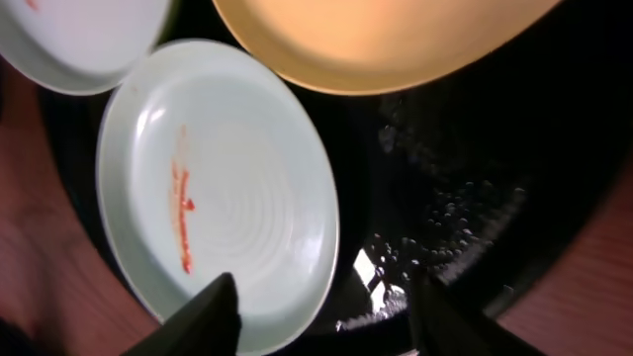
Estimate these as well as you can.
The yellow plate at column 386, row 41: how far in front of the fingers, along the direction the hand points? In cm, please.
7.7
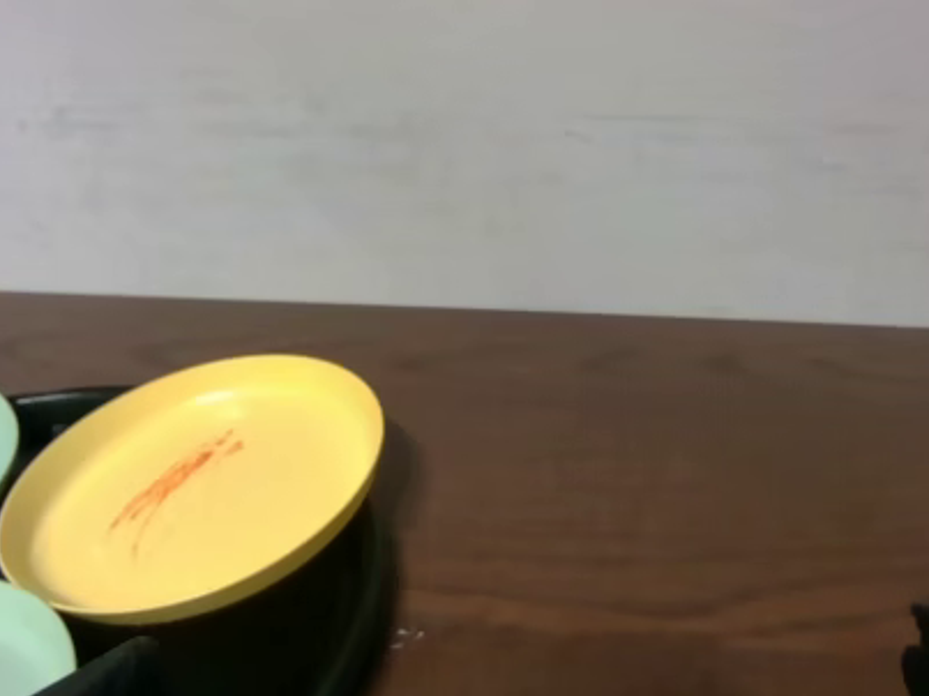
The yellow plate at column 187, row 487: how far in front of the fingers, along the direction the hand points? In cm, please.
25.5
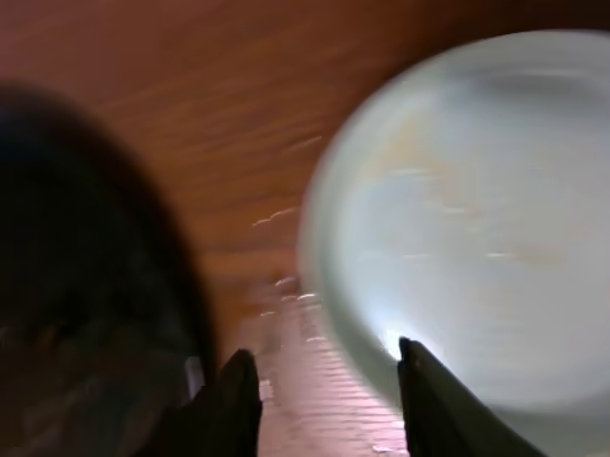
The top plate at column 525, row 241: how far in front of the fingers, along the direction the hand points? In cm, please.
10.2
